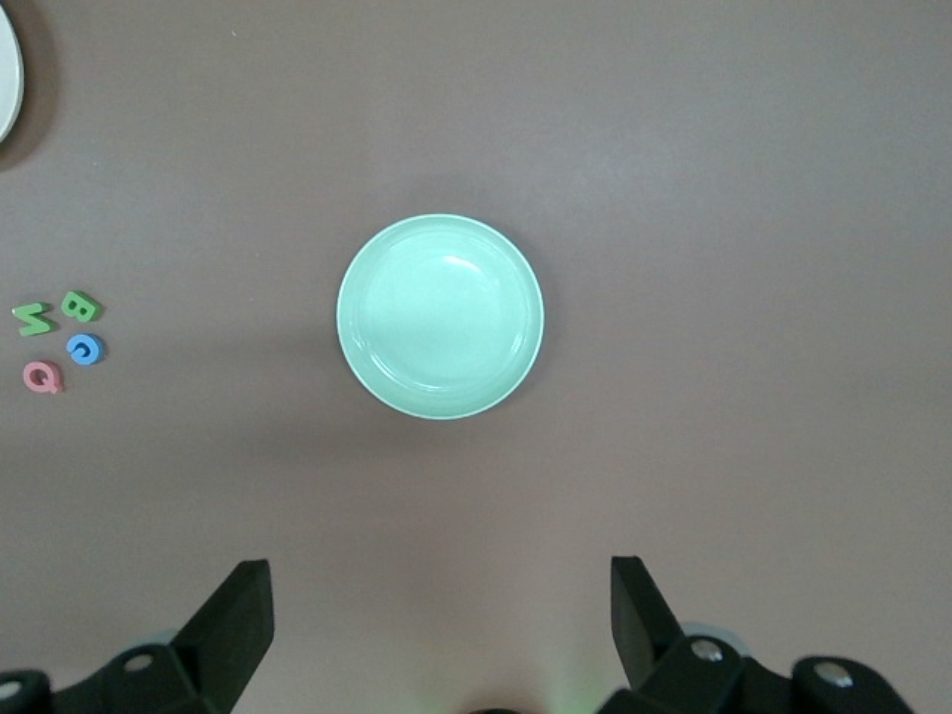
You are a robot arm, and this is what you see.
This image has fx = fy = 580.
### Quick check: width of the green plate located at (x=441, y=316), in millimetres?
It measures about 199 mm.

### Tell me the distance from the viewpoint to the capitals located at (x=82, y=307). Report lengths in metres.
The camera is 0.574 m from the capitals located at (x=82, y=307).

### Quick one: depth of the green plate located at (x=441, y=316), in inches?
It's 22.5 in away.

